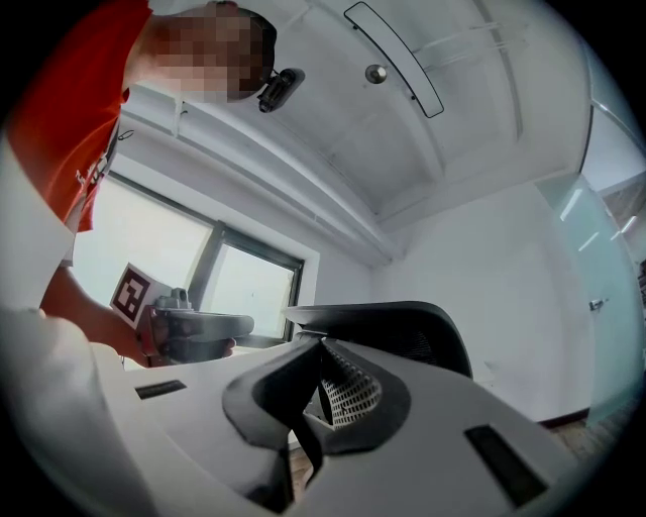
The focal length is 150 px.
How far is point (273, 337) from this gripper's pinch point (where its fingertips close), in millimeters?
1490

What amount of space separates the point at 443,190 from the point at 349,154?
158.1 centimetres

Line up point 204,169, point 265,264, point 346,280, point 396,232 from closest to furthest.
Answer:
point 204,169 < point 265,264 < point 346,280 < point 396,232

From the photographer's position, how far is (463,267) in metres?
1.39

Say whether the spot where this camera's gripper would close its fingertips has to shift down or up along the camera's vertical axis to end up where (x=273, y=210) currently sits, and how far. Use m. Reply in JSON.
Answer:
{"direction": "up", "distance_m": 0.490}

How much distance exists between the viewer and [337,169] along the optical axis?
91.99 inches

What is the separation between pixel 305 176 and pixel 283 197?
0.32 metres

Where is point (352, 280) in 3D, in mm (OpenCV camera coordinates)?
(371, 282, 1889)

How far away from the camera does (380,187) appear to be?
2537 mm

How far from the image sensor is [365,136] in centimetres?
181.4

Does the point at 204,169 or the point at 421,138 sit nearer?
the point at 204,169

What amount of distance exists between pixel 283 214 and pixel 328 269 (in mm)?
727

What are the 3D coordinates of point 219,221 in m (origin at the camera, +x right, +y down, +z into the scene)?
(-0.939, -0.329, 1.206)

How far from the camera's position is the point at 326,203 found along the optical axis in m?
1.32

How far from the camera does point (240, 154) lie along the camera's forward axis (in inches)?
34.85

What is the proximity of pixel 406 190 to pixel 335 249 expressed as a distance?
1949 mm

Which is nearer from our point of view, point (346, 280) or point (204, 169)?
point (204, 169)

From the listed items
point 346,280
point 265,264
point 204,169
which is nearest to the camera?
point 204,169

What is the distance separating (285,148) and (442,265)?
6.642ft

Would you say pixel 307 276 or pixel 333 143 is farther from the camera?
pixel 333 143

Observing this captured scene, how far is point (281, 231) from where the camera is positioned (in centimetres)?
133.1

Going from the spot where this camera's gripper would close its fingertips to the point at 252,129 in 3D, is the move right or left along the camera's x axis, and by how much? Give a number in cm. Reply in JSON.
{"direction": "left", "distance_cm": 43.6}

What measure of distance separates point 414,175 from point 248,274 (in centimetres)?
289.0

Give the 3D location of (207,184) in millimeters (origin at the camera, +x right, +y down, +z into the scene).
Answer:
(-914, -582, 963)

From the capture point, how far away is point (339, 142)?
194.0 centimetres

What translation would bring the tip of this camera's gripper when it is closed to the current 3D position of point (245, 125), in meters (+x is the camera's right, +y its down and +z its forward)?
(-0.482, -0.888, 0.613)

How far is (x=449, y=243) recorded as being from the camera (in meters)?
1.60
